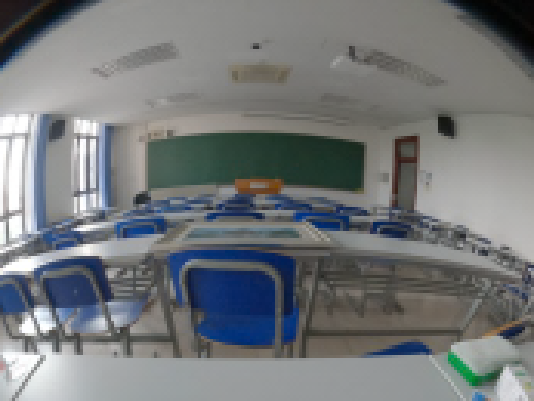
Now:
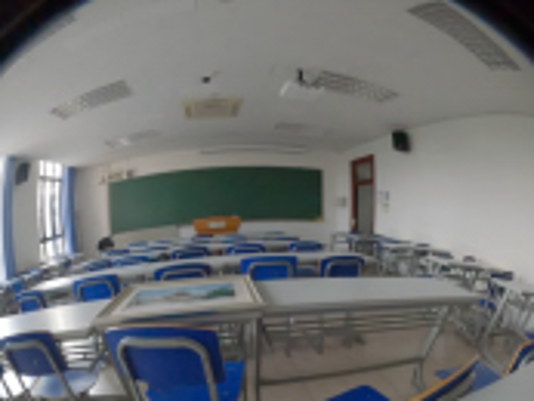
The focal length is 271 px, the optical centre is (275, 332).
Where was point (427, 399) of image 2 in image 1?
[503, 333]
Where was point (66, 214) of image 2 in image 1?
[101, 170]
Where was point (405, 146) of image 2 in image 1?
[450, 131]
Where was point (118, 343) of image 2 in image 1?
[183, 266]
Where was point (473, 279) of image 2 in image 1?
[509, 267]
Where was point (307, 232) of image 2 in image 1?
[349, 201]
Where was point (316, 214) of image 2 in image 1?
[357, 186]
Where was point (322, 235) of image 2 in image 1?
[361, 208]
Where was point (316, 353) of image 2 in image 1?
[357, 315]
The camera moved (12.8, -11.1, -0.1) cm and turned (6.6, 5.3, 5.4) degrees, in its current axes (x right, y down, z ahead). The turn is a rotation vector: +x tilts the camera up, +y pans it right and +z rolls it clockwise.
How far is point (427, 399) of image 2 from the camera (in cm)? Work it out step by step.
Match in image 1: (503, 333)
Lens distortion: too large to triangulate
Depth ≈ 43.2 cm
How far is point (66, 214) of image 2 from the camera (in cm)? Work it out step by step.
Match in image 1: (101, 170)
Lens distortion: too large to triangulate
Depth ≈ 456.5 cm
